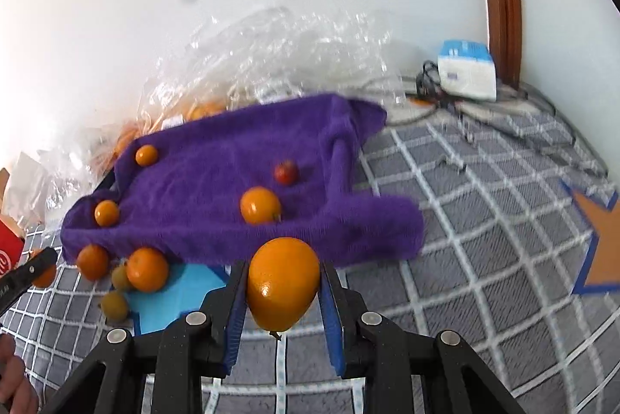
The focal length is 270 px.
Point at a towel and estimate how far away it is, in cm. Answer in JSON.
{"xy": [179, 205], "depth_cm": 27.3}
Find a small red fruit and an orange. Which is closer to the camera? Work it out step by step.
Small red fruit: at (286, 172), depth ≈ 23.5 cm
Orange: at (284, 276), depth ≈ 10.1 cm
Compare the depths: 10.1 < 23.5
Answer: orange
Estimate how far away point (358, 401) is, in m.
0.110
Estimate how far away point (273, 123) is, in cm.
32.6
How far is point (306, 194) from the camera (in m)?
0.230
